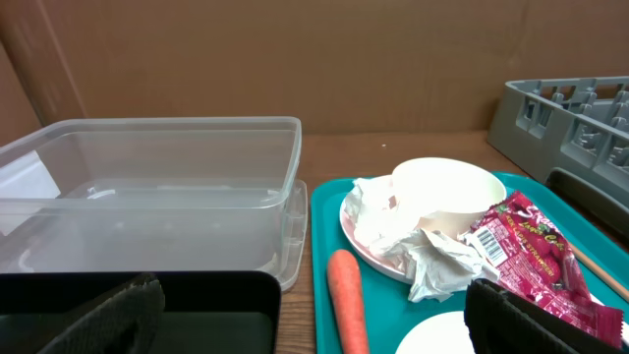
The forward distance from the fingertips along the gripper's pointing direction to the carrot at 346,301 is 12 centimetres.
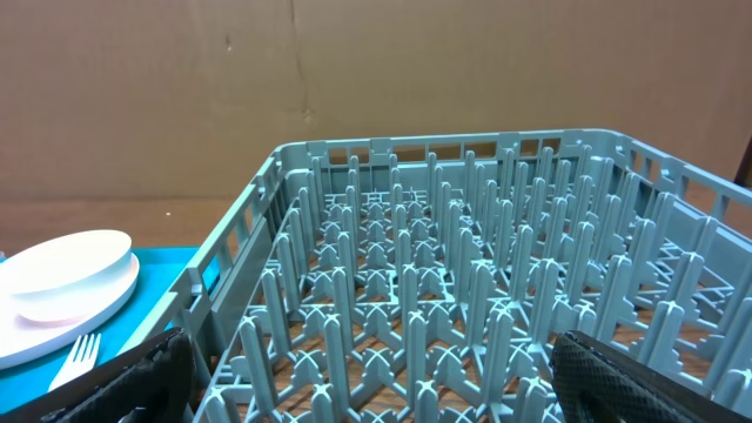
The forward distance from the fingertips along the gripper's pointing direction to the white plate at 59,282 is 23 centimetres.
